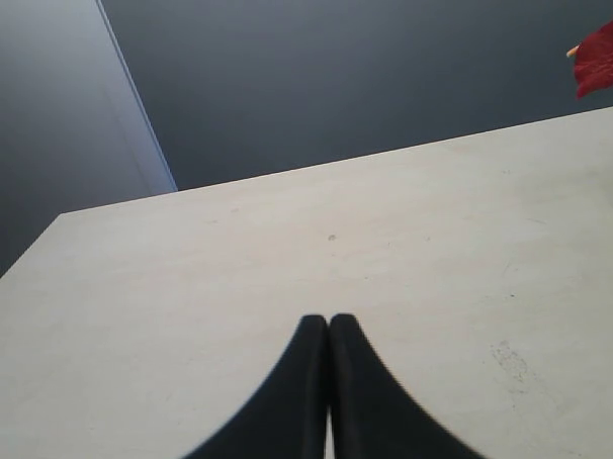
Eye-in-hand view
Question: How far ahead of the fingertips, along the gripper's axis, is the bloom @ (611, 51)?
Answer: 36.2 cm.

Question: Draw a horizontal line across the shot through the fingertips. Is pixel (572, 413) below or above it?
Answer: Below.

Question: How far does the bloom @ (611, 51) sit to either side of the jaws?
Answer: 25.1 cm to the right.

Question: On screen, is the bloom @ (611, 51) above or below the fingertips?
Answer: Above.

